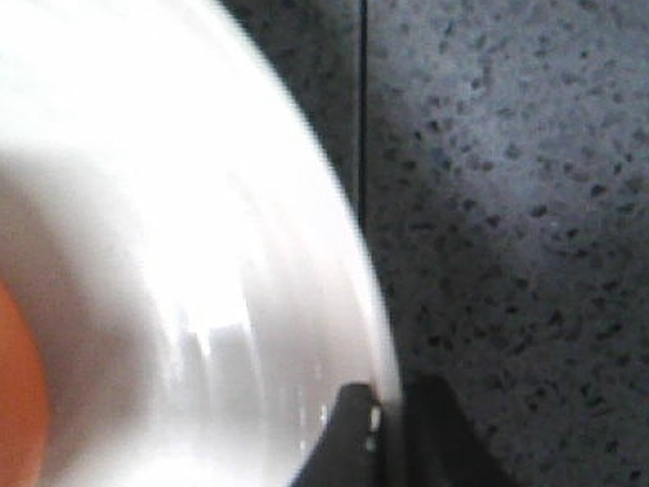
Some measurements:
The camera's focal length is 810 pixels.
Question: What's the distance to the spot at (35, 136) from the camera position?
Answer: 144 millimetres or so.

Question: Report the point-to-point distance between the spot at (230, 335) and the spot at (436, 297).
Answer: Approximately 36 millimetres.

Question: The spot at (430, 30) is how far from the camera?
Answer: Roughly 135 millimetres from the viewpoint.

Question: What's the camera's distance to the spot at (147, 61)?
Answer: Around 133 millimetres.

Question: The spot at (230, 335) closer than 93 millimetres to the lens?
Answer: No.

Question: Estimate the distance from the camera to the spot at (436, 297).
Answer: Looks like 141 millimetres.

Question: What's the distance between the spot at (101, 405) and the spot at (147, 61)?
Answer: 60 millimetres or so.

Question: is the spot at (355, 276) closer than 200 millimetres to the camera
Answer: Yes.

